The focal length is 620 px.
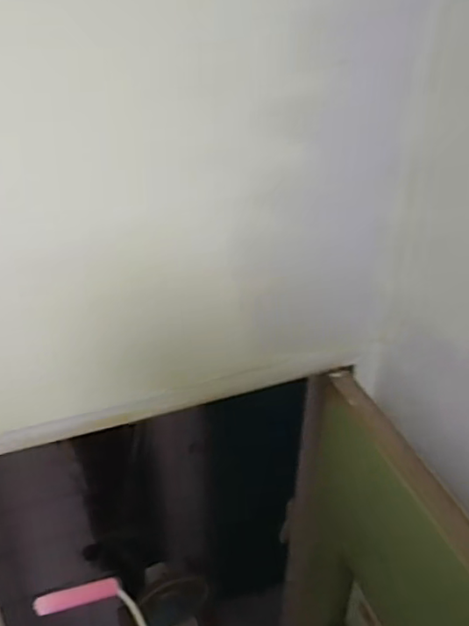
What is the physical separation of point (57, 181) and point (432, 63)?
0.474 meters

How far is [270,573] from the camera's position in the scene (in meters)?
2.134

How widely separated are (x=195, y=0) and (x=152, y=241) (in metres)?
0.293

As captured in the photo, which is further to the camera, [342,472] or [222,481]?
[222,481]

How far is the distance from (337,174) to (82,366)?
42.6 cm

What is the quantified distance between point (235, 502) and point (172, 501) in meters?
0.394

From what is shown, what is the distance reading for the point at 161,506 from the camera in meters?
2.553

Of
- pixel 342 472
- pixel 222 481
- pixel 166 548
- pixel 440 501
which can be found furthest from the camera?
pixel 166 548

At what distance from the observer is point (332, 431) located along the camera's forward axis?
3.112 feet

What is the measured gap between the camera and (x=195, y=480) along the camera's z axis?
2.362m

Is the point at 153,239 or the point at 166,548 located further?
the point at 166,548

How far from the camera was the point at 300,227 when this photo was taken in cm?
85.6

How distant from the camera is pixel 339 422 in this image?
919 millimetres

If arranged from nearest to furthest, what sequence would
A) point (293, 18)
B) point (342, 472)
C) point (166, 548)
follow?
point (293, 18), point (342, 472), point (166, 548)

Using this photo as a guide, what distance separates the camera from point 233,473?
2198 millimetres

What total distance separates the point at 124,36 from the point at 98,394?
18.46 inches

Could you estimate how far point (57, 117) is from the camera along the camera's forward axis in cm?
86.0

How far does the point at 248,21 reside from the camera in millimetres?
839

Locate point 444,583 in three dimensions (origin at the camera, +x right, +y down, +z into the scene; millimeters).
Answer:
(244, 315, 688)

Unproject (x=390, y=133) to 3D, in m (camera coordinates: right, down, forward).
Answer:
(0.184, -0.205, 0.807)

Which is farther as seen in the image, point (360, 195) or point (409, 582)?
point (360, 195)

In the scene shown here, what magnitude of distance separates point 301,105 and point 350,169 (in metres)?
0.099

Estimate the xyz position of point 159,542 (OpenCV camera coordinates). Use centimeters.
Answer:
(-33.6, 102.8, 260.8)
